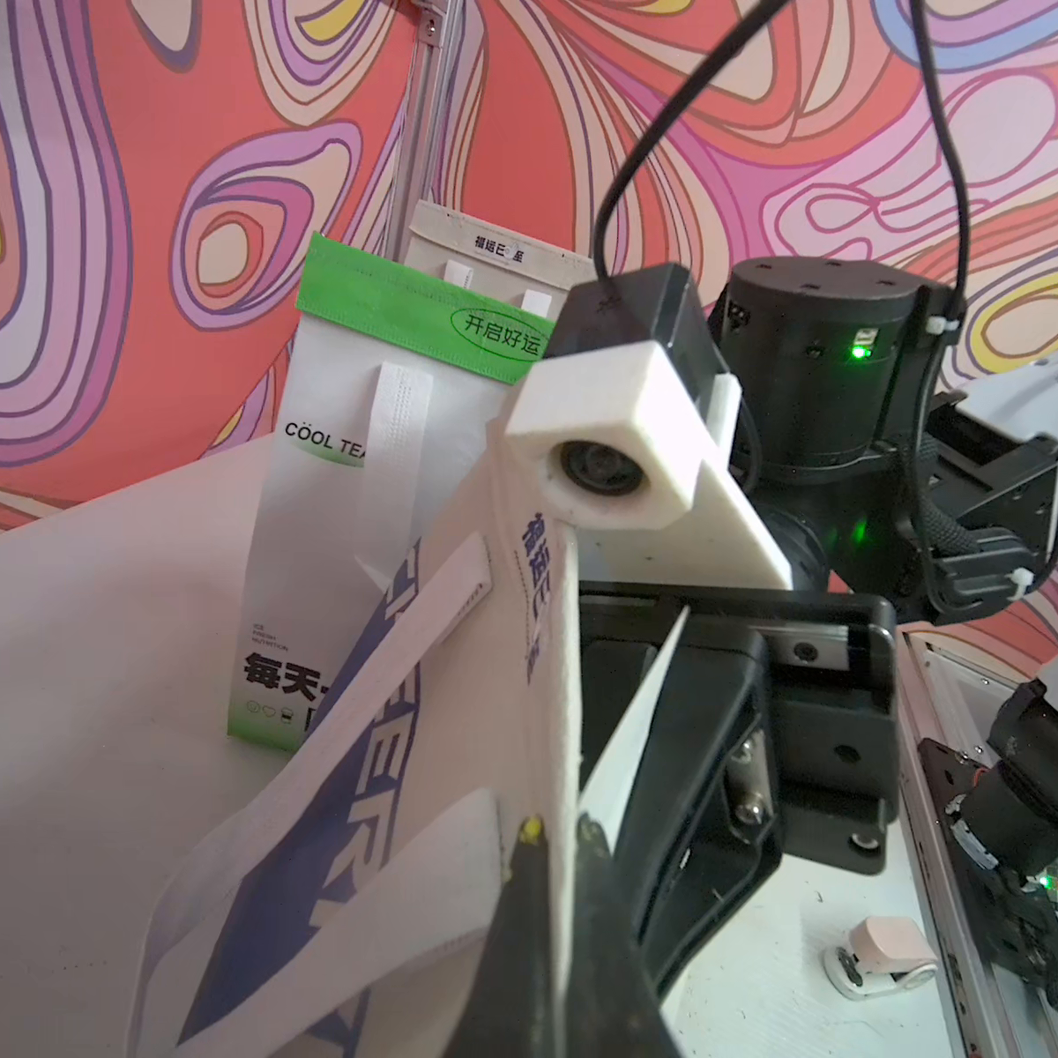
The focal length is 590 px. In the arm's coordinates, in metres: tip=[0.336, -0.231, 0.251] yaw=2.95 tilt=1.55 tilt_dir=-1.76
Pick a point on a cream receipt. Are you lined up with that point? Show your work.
Cream receipt: pixel (630, 733)
Where the gripper would land if lowered straight down: (550, 855)
Gap right in the image ≈ 0.020 m
Gap up in the image ≈ 0.033 m
Image right, in the arm's axes = (cos(yaw), sin(yaw)) = (cos(2.95), sin(2.95)) = (-0.982, 0.190)
Image up, in the arm's axes = (-sin(yaw), cos(yaw)) = (-0.190, -0.982)
Move = gap right * image right + gap up * image up = 0.020 * (-0.982, 0.190) + 0.033 * (-0.190, -0.982) = (-0.026, -0.029) m
Target = tip + move = (0.336, -0.231) + (-0.026, -0.029) = (0.310, -0.260) m
Length of the move = sqrt((-0.026)^2 + (-0.029)^2) = 0.039 m
Lined up (within 0.02 m)? 0.039 >= 0.02, so no
